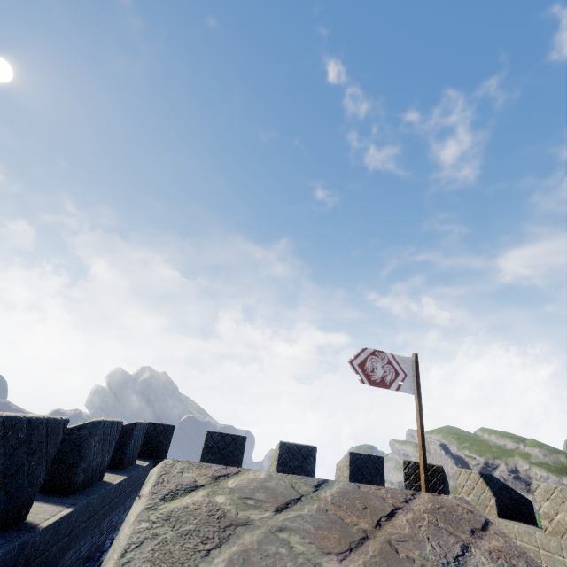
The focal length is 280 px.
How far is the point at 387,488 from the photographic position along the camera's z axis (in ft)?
3.92

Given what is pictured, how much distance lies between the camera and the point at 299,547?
797 millimetres

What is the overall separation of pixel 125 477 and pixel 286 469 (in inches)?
216

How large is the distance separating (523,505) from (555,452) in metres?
103

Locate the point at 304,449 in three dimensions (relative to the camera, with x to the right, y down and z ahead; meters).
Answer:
(0.72, 5.73, 9.78)

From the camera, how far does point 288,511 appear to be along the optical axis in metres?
0.93

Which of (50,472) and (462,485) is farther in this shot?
(462,485)

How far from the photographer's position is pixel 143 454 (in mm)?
8562

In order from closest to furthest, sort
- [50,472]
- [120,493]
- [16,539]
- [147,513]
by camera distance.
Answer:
[147,513], [16,539], [50,472], [120,493]

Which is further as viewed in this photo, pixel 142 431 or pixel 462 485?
pixel 462 485

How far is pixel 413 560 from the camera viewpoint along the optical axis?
840 millimetres

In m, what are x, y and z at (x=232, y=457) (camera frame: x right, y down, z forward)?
(-1.66, 5.66, 9.21)

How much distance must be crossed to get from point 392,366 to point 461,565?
11058 mm

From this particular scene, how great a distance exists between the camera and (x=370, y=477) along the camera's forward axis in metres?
9.86

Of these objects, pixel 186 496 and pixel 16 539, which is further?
pixel 16 539

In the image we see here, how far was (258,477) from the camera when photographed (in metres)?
1.08

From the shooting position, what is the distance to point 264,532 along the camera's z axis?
2.71ft

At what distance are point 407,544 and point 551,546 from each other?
879 cm

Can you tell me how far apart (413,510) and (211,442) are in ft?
31.8

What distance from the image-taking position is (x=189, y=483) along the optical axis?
96 centimetres

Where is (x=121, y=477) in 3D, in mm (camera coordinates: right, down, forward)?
(-3170, 3813, 5559)

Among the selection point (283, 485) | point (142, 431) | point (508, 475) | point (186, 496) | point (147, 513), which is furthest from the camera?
point (508, 475)

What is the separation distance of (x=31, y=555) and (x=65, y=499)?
1219 millimetres
